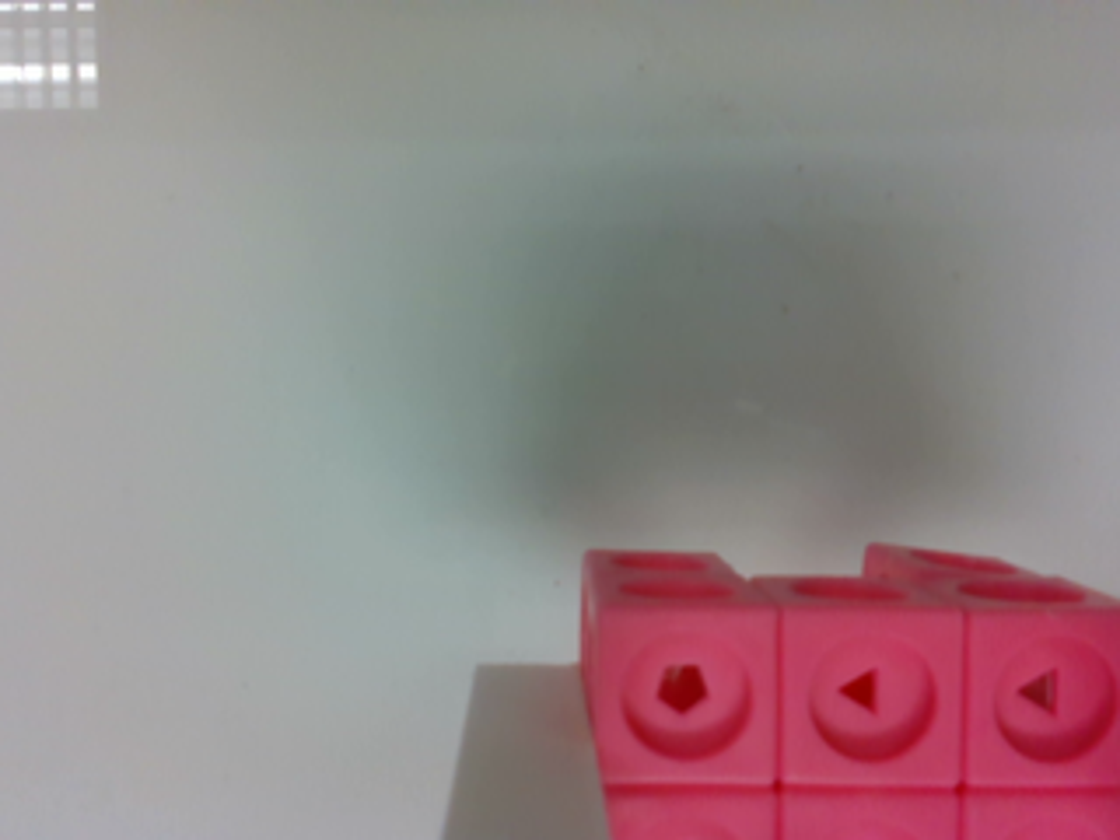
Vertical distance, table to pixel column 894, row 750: 73 mm
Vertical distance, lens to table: 178 mm
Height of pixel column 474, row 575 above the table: 0 mm
